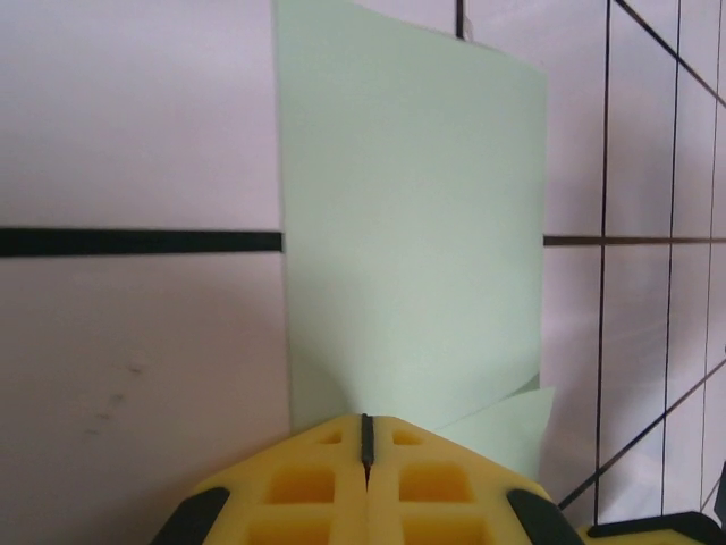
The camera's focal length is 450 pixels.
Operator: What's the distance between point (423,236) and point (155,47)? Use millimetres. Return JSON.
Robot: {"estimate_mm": 68}
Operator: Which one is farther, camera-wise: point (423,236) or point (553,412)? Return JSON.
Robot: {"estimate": "point (553,412)"}
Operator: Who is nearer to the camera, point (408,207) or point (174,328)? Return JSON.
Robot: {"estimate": "point (174,328)"}
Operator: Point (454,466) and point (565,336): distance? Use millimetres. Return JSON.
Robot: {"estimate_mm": 112}
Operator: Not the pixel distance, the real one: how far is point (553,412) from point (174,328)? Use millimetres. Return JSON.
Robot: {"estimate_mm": 140}
